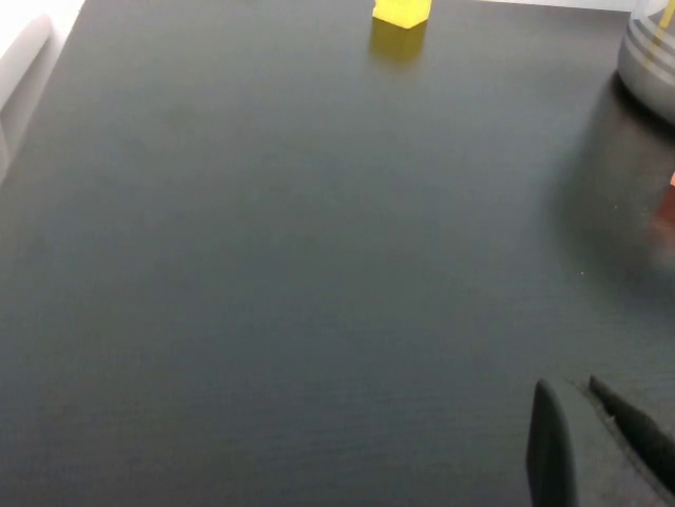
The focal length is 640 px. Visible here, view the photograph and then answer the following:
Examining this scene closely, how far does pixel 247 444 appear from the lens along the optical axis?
0.681ft

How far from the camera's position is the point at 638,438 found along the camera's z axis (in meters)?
0.091

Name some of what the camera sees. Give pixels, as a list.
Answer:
- pot [649,54]

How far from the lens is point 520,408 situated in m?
0.234

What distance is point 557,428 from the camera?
96mm

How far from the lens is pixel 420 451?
0.216m

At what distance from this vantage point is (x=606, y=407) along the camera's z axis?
9.8cm
